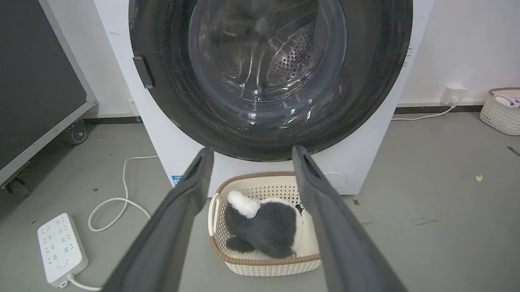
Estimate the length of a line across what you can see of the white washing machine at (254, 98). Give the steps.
Physical size ≈ 58.8 cm
Edges: (133, 98), (399, 98)
Size in pixels = 399 − 133 = 266 px
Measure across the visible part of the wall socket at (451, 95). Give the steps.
Physical size ≈ 11.1 cm
Edges: (441, 95), (465, 95)
Size in pixels = 465 − 441 = 24 px
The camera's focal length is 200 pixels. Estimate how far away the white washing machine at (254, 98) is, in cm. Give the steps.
Depth = focal length × physical size / size in pixels = 200 × 58.8 / 266 = 44.2 cm
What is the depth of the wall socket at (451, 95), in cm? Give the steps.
Depth = focal length × physical size / size in pixels = 200 × 11.1 / 24 = 92.5 cm
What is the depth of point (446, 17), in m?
0.770
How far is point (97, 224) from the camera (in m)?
0.638
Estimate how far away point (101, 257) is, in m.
0.552
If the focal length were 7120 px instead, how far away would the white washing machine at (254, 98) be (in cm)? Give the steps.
Depth = focal length × physical size / size in pixels = 7120 × 58.8 / 266 = 1573.9 cm
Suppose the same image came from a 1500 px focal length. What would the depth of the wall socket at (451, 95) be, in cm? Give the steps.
Depth = focal length × physical size / size in pixels = 1500 × 11.1 / 24 = 693.8 cm
